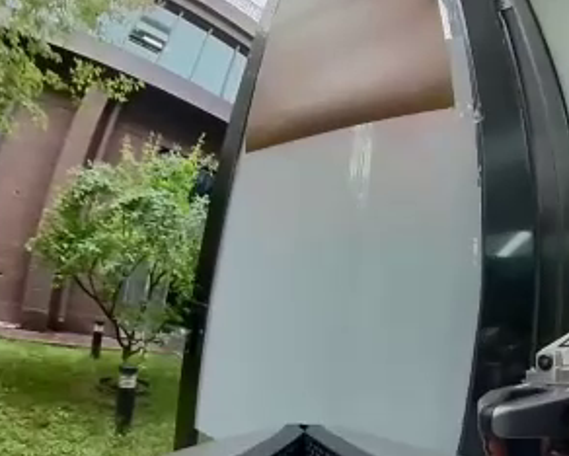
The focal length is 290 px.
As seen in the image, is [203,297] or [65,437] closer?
[203,297]

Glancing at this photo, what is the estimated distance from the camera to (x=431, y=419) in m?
0.381

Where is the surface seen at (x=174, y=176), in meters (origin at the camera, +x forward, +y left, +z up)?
(3.108, 1.168, 0.574)

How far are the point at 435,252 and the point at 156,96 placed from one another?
24.252ft

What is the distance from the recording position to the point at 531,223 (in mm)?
388

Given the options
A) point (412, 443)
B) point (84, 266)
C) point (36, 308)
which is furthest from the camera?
point (36, 308)

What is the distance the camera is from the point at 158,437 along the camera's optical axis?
1746mm

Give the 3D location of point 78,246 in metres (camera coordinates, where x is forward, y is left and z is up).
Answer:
(2.425, 1.886, -0.100)

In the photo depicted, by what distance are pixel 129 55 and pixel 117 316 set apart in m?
5.820

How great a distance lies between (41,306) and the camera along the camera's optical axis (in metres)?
4.296

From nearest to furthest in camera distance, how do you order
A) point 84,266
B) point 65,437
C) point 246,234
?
point 246,234 → point 65,437 → point 84,266

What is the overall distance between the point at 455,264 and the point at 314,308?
28.5 cm

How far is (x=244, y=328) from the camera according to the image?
676 millimetres

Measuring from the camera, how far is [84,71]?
9.349ft

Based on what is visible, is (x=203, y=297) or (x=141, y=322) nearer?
(x=203, y=297)

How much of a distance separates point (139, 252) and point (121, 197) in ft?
1.850

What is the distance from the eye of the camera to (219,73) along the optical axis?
24.974 ft

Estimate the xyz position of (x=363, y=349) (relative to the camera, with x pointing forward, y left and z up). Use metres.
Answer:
(0.494, -0.146, -0.220)

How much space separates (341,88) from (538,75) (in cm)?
43.8

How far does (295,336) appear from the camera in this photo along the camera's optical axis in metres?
0.590

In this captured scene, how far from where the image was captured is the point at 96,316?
4.936 m

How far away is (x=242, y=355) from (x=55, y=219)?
289.4 centimetres

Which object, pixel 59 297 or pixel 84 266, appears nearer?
pixel 84 266
